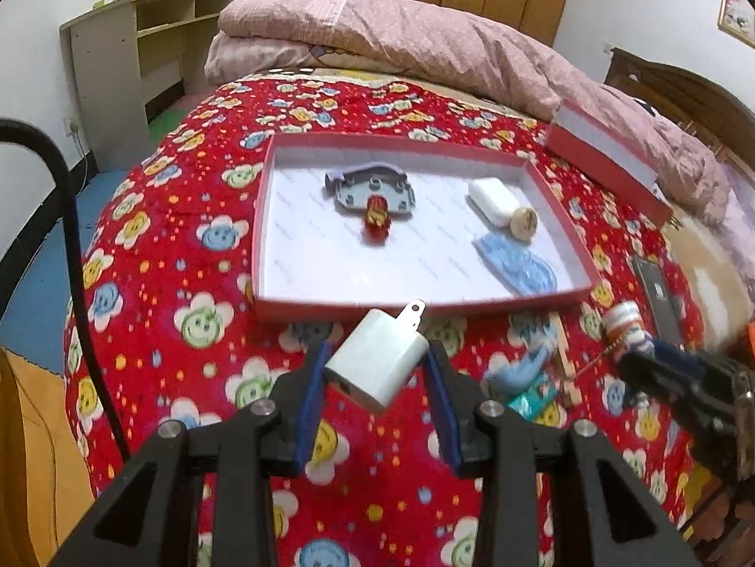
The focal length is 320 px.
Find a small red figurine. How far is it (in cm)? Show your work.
Pixel: (376, 221)
Endpoints: (377, 195), (377, 242)
Apparent span = 242 - 195 = 47 px
Real span: about 3.8 cm
Depth = focal length * real span / apparent span = 320 * 3.8 / 47 = 25.9 cm
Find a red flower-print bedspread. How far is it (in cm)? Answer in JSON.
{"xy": [376, 510], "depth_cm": 13.8}
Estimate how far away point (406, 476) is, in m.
0.152
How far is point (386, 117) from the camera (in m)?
0.419
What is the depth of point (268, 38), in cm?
60.1
